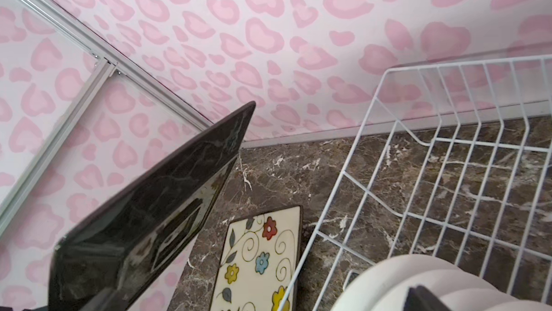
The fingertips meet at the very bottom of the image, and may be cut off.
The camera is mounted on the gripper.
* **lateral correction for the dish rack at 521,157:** right
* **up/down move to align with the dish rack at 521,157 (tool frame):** 11.0 centimeters down
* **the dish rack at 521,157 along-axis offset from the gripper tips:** 26.5 centimeters
